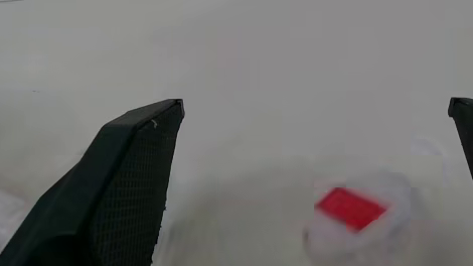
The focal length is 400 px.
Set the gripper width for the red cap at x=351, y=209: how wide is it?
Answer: 0.011 meters
